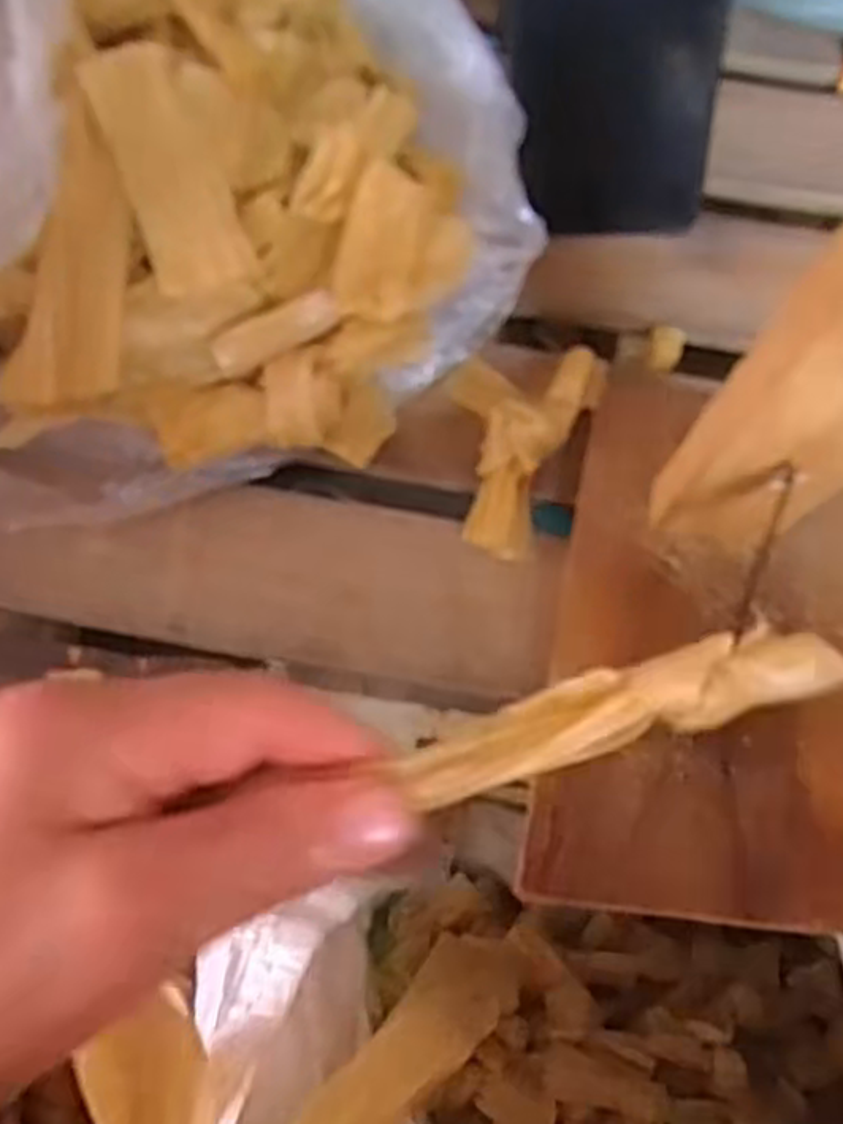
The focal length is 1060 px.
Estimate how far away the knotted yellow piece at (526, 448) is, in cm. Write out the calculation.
Opposite edges: (585, 346), (492, 555)
Physical span: about 7.9 cm
Span in the image = sqrt((585 - 492)^2 + (555 - 346)^2) = 229 px
Distance = focal length * physical span / span in the image = 1060 * 7.9 / 229 = 36.6 cm
